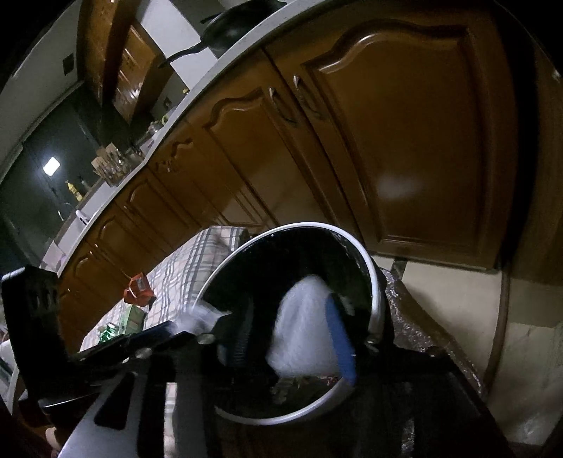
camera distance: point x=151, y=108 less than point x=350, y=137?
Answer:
no
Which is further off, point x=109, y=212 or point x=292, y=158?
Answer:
point x=109, y=212
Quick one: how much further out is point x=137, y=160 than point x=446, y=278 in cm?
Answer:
100.5cm
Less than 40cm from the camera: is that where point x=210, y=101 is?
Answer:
no
